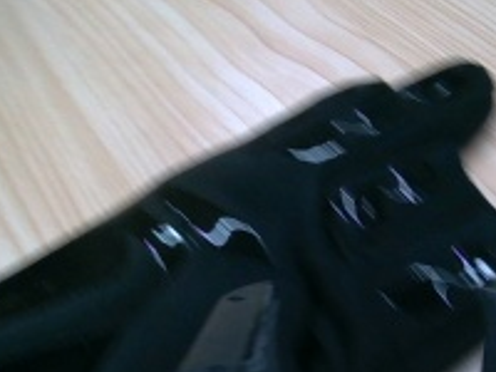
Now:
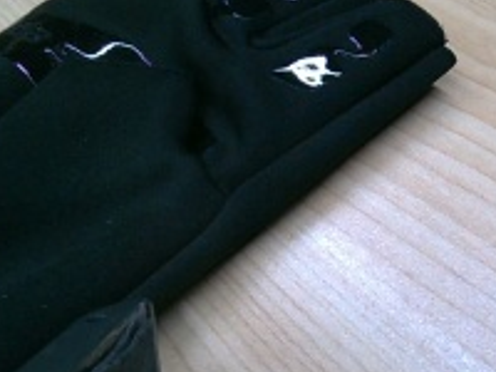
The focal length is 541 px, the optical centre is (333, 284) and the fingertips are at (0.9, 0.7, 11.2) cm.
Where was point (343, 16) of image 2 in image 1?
[449, 234]
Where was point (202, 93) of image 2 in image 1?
[315, 298]
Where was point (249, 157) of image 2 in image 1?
out of view
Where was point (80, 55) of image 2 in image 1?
[209, 243]
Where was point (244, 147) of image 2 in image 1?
[350, 366]
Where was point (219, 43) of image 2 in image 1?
[332, 243]
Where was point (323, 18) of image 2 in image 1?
[431, 234]
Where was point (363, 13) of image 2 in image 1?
[468, 233]
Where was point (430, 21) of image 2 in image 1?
out of view
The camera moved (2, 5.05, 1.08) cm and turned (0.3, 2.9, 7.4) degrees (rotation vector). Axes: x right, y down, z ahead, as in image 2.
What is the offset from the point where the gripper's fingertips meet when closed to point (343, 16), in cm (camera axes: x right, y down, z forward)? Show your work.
Same point in image 1: (449, 234)
Lens distortion: small
With the camera's turn undone = (449, 234) rotated by (-0.3, -2.9, -7.4) degrees = (414, 225)
Shift in y = 225 - 16 = 209 px
Pixels from centre = 225 - 284 = -59 px
Depth = (focal length · move down - pixels from centre · move ahead) / shift = (541 · 5.05 - (-59) · 1.08) / 209 = (2732.05 - (-63.72)) / 209 = 2795.77 / 209 = 13.4 cm
Right of the camera = (x - centre x) · depth / focal length = (343 - 333) · 13.4 / 541 = 0.2 cm
Down from the camera = (y - centre y) · depth / focal length = (16 - 284) · 13.4 / 541 = -6.6 cm
From the fingertips = (right, down, depth) - fingertips = (0.2, -6.6, 13.4) - (0.9, 0.7, 11.2) = (-0.7, -7.3, 2.2) cm
If I closed now, would that point be between the fingertips? no
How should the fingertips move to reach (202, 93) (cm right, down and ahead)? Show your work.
Same point in image 1: (315, 298)
Lens distortion: small
With the camera's turn undone = (315, 298) rotated by (-0.3, -2.9, -7.4) degrees = (290, 305)
Shift in y = 305 - 93 = 212 px
Pixels from centre = 305 - 284 = 21 px
Depth = (focal length · move down - pixels from centre · move ahead) / shift = (541 · 5.05 - 21 · 1.08) / 212 = (2732.05 - 22.68) / 212 = 2709.37 / 212 = 12.8 cm
Right of the camera = (x - centre x) · depth / focal length = (202 - 333) · 12.8 / 541 = -3.1 cm
Down from the camera = (y - centre y) · depth / focal length = (93 - 284) · 12.8 / 541 = -4.5 cm
From the fingertips = (right, down, depth) - fingertips = (-3.1, -4.5, 12.8) - (0.9, 0.7, 11.2) = (-4.0, -5.2, 1.6) cm
If I closed now, would that point be between the fingertips? no
